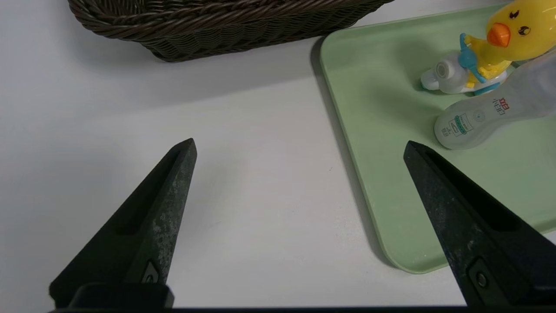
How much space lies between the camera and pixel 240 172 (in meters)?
0.28

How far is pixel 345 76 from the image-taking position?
1.034 ft

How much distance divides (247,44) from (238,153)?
0.383ft

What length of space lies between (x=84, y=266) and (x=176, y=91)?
0.26 metres

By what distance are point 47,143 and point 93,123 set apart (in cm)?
4.5

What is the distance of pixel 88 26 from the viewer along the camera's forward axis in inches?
7.70

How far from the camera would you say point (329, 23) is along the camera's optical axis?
29.4 centimetres

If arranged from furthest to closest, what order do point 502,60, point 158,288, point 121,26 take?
point 502,60
point 121,26
point 158,288

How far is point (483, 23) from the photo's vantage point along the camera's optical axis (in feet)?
1.16

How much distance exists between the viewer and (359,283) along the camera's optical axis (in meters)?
0.26

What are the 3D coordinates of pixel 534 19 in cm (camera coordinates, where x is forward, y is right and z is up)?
(22.0, 20.4, 11.0)

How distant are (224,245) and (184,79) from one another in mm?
177

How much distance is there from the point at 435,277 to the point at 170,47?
33.5 cm

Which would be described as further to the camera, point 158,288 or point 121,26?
point 121,26

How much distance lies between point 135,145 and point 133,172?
27 mm

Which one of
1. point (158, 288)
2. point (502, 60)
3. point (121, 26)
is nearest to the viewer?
point (158, 288)

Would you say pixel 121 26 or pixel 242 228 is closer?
pixel 121 26

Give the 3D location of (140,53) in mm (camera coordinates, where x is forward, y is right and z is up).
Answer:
(303, -150, 114)

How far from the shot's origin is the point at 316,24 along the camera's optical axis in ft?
0.94

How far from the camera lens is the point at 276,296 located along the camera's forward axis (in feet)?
0.83

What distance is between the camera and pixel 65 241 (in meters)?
0.25

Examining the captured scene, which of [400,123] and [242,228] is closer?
[242,228]

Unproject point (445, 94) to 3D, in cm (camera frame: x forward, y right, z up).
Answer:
(32.2, 19.5, 7.4)
